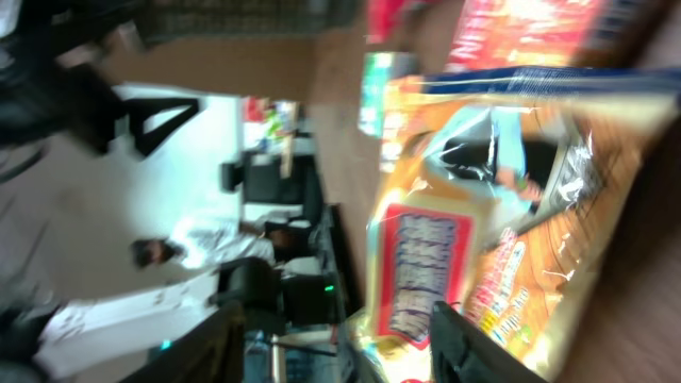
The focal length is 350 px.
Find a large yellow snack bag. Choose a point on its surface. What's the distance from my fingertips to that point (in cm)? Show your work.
Where the fingertips would meet: pixel (336, 317), depth: about 9.5 cm
Large yellow snack bag: pixel (518, 143), depth: about 12.7 cm
Ahead = object depth - fingertip depth = 12.7 - 9.5 = 3.2 cm
Right of the fingertips: about 6.7 cm
Down from the fingertips: about -5.2 cm
Straight-line distance = sqrt(ahead^2 + right^2 + down^2) = sqrt(3.2^2 + 6.7^2 + (-5.2)^2) = 9.1 cm
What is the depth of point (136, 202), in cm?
300.2
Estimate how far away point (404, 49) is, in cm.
30.6
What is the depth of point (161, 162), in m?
2.932
